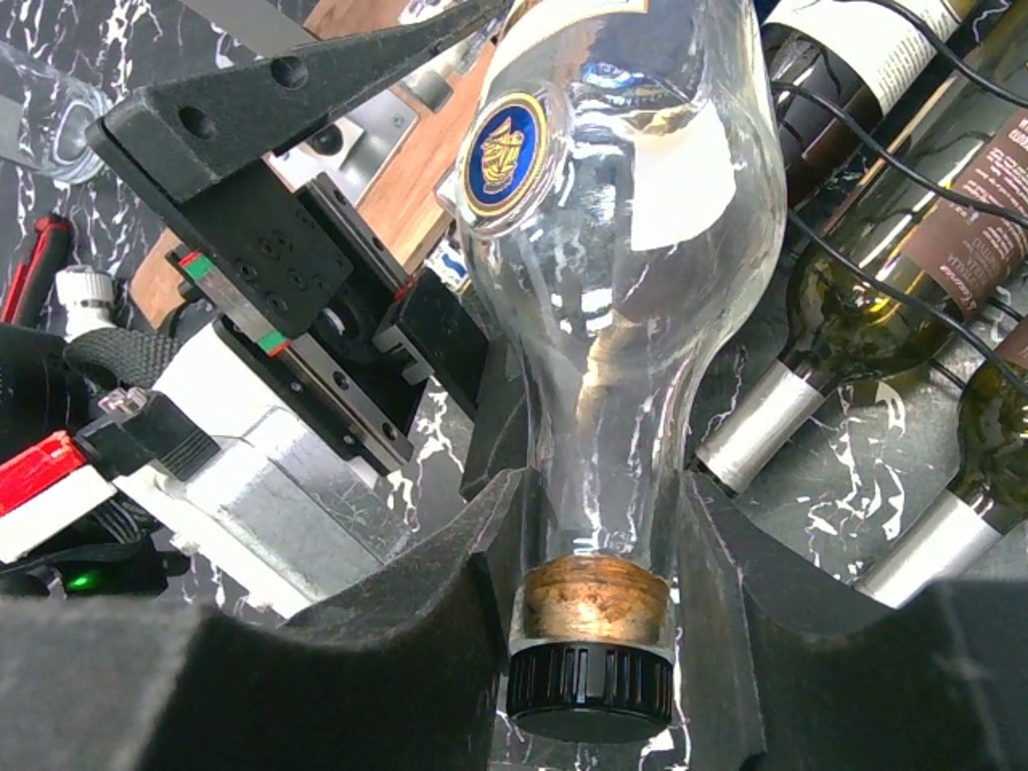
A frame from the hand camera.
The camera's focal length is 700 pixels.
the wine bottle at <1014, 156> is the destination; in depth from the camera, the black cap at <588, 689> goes farther
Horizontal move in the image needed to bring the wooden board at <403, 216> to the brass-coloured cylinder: right.
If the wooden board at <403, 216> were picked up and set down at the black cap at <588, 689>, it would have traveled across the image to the right.
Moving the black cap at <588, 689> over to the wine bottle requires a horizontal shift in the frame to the right.
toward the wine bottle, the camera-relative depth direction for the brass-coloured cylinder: farther
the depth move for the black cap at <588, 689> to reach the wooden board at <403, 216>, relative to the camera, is farther
